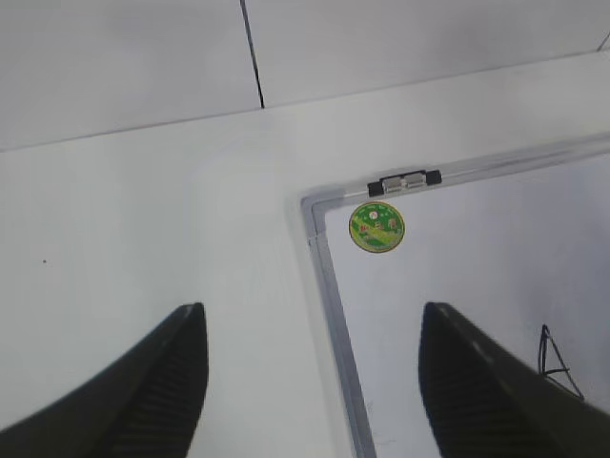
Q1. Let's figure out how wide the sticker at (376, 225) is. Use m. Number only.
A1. 0.053

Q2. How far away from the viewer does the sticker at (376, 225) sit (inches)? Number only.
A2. 17.9

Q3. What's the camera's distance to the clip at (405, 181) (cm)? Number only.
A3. 46.8

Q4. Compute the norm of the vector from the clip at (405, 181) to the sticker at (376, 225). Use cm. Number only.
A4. 5.5

